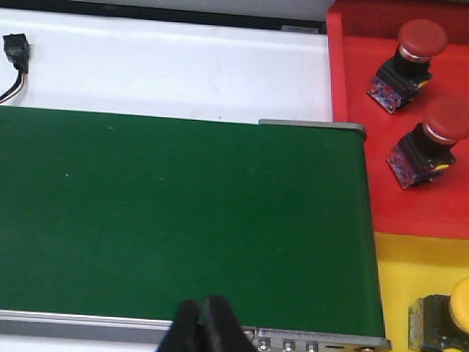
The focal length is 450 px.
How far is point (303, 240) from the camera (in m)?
0.29
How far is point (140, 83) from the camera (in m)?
0.43
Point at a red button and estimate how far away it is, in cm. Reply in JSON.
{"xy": [421, 37], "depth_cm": 36.2}
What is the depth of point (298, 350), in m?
0.28
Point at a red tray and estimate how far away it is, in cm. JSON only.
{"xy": [456, 206], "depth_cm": 38.0}
